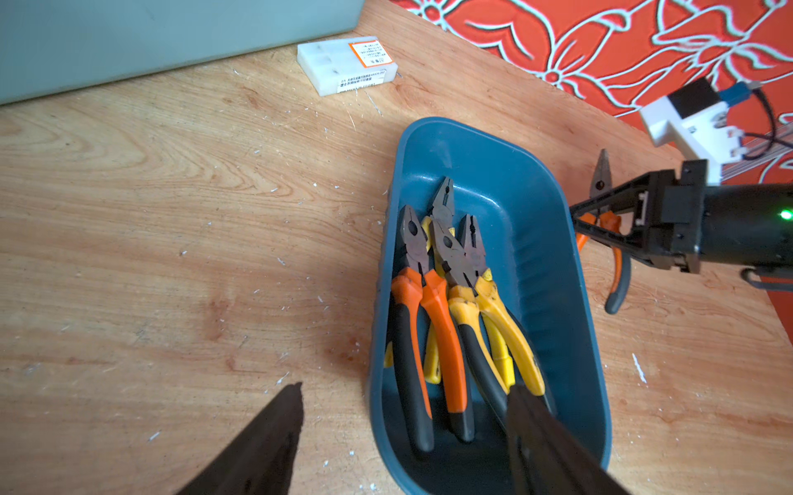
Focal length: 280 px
- how far forward along the approach axis is the blue tub at (508,189) relative to the finger tips
Answer in m. Number only.
= 0.213
- Sideways move to line up with the blue tub at (508,189), please. Answer in m. Number only. Positive means right.
= 0.111
